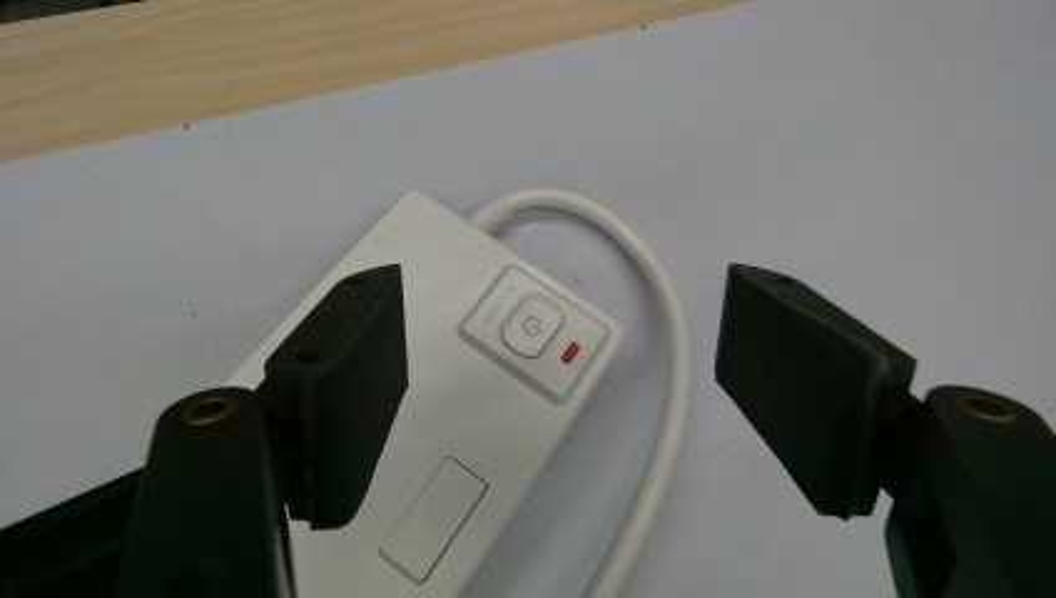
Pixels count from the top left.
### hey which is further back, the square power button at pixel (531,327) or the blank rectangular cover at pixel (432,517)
The square power button is deeper.

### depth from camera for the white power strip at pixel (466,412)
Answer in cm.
Looks like 15.2 cm.

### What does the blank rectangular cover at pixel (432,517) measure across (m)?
Looks like 0.013 m.

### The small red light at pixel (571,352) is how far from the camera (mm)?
Its depth is about 159 mm.

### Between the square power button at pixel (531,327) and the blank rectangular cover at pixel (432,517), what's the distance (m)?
Roughly 0.058 m in a straight line.

